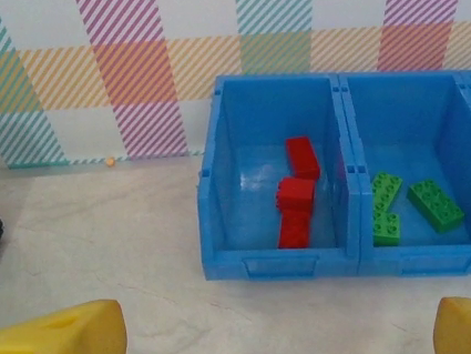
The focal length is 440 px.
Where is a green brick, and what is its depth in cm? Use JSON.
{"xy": [444, 216], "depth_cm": 48.9}
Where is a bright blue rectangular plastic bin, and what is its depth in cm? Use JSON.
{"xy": [257, 112], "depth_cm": 57.3}
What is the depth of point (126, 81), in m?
0.55
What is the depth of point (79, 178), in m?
0.58
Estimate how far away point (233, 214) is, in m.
0.52
